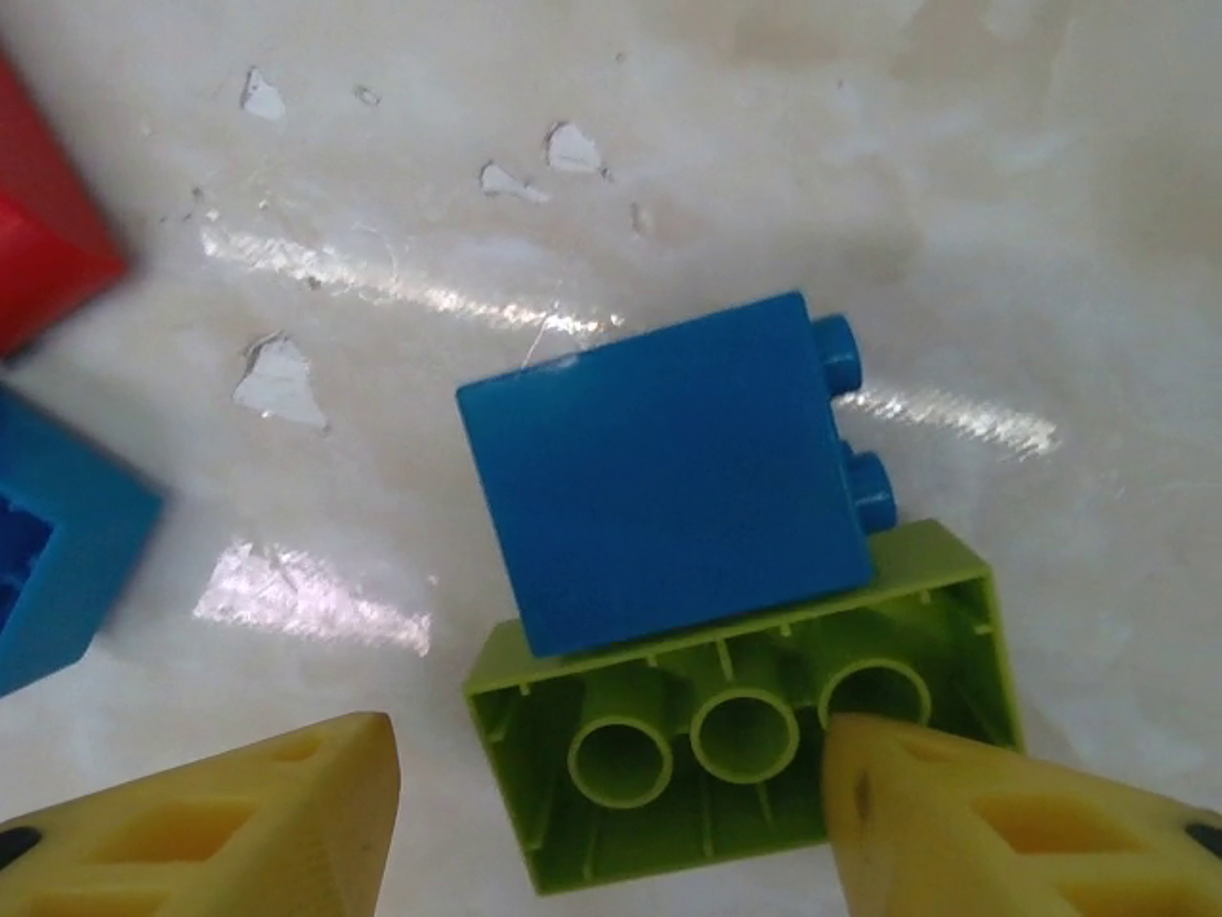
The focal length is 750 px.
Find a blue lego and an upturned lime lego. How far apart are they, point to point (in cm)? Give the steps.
Blue lego: at (669, 469), depth ≈ 7.9 cm
Upturned lime lego: at (764, 726), depth ≈ 9.3 cm
Offset across the image ≈ 3.5 cm
Depth offset = 9.3 - 7.9 = 1.4 cm
Total distance = √(offset across the image² + depth offset²) = √(3.5² + 1.4²) = 3.8 cm
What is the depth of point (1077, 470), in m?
0.10
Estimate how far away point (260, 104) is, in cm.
11.1
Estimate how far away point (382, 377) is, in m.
0.11
